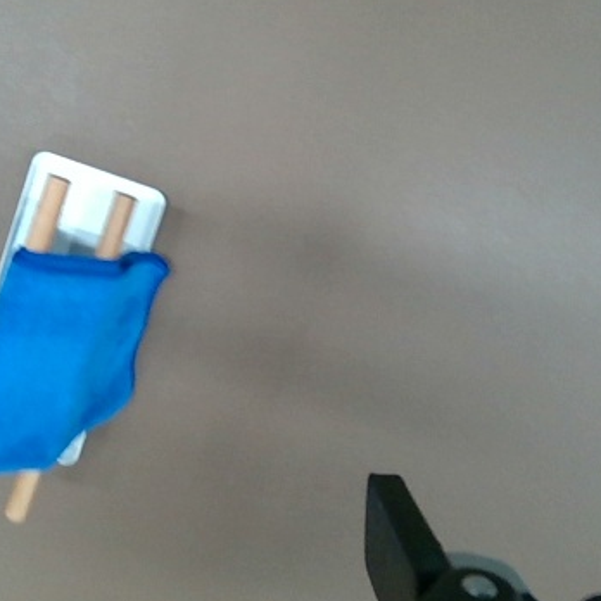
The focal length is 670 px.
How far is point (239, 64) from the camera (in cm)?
52.5
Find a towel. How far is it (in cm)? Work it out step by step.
Location: (54, 373)
Edges: (24, 469), (88, 257)
Size in the image = √((88 - 24)² + (469 - 257)²) = 221 px
Actual size ≈ 14.9 cm
Distance from the camera = focal length × actual size / size in the image = 670 × 14.9 / 221 = 45.2 cm
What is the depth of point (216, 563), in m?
0.60
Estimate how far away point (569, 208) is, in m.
0.57
